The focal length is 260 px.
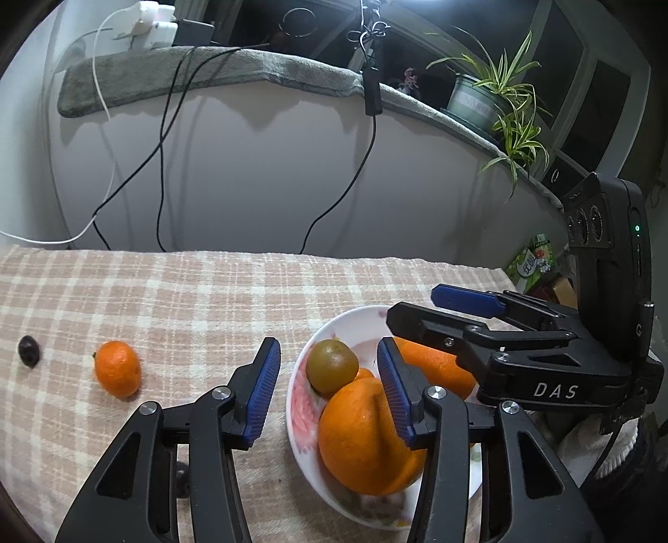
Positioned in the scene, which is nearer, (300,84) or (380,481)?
(380,481)

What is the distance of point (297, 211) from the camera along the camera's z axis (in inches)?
16.11

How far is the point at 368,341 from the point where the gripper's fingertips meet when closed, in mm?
79

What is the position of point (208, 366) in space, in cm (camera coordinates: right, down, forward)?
(-8.8, 6.4, 16.4)

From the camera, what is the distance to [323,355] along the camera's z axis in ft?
0.485

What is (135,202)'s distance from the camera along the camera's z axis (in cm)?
30.5

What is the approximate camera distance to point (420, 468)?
9.8 centimetres

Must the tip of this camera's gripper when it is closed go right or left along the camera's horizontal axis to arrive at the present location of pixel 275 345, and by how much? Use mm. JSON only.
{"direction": "left", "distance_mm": 25}

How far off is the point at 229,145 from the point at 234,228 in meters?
0.144

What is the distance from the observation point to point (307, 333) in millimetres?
213

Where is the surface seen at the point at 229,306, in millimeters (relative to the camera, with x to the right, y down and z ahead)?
(-84, 24, 205)

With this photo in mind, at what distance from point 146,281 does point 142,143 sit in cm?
21.8

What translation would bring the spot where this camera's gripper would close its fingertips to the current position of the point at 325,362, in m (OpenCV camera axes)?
(-0.002, 0.015, 0.015)

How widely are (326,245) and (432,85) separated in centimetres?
96.1

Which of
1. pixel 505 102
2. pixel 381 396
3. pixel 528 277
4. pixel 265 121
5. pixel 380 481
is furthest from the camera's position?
pixel 528 277

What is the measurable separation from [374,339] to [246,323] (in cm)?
10.5

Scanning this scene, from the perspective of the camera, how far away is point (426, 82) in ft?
2.639

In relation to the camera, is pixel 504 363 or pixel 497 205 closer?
pixel 504 363

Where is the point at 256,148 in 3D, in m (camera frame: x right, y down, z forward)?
(-0.100, -0.177, 0.312)

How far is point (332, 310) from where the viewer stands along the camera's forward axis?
0.778ft

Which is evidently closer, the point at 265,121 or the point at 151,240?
the point at 265,121

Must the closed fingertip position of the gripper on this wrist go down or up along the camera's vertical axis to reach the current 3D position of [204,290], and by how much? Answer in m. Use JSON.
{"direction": "up", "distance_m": 0.024}

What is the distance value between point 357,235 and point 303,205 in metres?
0.131

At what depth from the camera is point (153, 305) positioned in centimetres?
17.5

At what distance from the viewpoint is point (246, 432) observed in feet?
0.215

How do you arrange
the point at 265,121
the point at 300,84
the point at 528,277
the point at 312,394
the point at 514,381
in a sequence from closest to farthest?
the point at 514,381 < the point at 312,394 < the point at 300,84 < the point at 265,121 < the point at 528,277

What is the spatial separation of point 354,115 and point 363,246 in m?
0.264
